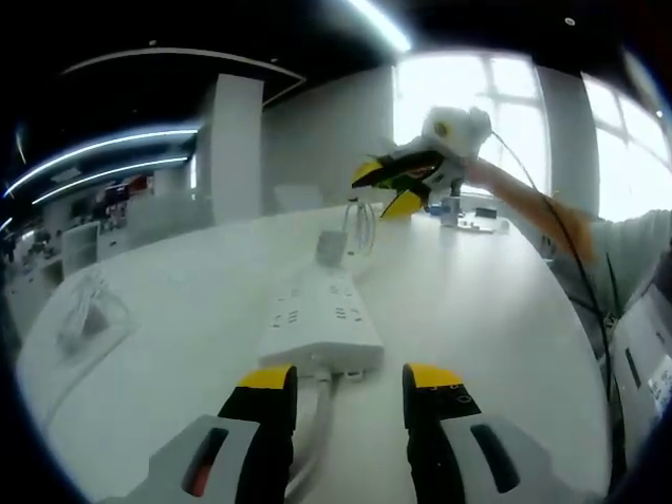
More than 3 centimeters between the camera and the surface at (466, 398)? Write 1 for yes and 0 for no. 1
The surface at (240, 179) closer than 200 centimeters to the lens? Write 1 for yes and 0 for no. 0
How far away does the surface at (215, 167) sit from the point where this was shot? 208.3 centimeters
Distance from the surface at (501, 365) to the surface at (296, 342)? 18.1 centimeters
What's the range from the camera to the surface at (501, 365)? 14.0 centimeters
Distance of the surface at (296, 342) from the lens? 15.1 centimeters
